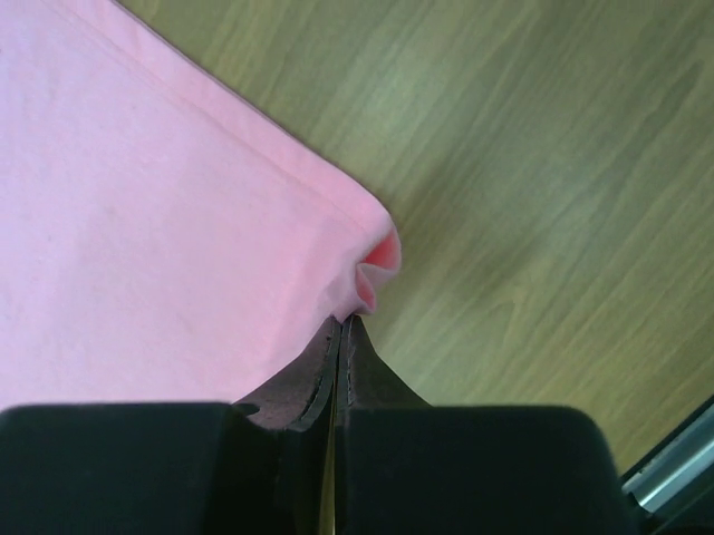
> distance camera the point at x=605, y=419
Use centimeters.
It's roughly 24.2 centimeters from the lens.
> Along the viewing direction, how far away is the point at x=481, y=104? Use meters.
It's roughly 0.208 meters from the lens.
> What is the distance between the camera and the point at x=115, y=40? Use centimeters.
It's about 22.3 centimeters away.
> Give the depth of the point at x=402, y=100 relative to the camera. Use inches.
Approximately 8.4 inches.
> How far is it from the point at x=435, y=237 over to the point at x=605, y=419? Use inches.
About 5.5 inches apart.
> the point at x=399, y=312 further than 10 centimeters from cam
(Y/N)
Y
